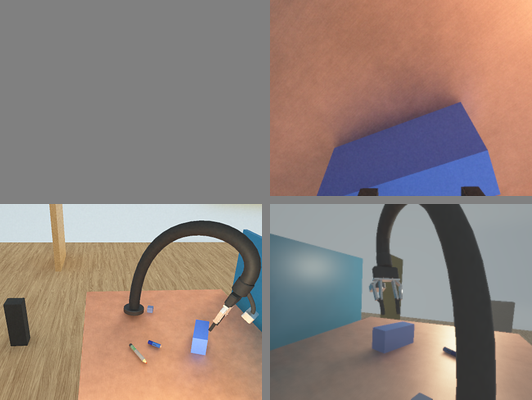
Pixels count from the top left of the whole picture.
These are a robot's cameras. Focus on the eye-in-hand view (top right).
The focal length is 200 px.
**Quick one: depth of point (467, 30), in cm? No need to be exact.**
about 15 cm

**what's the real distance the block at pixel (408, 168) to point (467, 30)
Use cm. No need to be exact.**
about 11 cm

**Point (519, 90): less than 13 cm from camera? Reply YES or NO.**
NO

